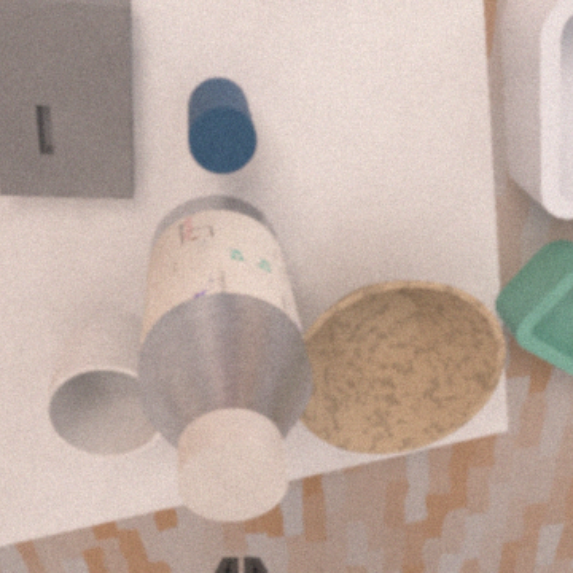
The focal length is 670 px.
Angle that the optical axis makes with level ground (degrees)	58
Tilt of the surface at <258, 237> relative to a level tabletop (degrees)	90
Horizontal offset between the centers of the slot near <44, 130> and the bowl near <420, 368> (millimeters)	169
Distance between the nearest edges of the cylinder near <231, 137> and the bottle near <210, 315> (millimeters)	25
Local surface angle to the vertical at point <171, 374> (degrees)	30
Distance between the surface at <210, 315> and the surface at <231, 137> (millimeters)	63
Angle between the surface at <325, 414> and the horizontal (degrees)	59
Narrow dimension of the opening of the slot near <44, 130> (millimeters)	5
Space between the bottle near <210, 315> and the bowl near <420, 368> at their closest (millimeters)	10
